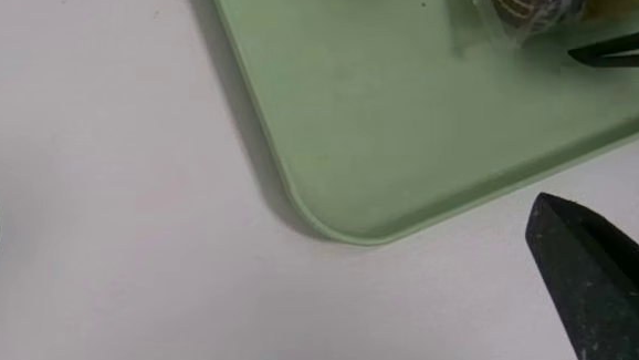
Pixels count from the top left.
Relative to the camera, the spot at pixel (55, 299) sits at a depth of 10 inches.
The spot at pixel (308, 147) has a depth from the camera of 12 inches.
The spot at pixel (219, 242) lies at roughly 11 inches from the camera.
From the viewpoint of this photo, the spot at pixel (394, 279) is 12 inches away.
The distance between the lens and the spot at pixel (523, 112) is 13 inches.
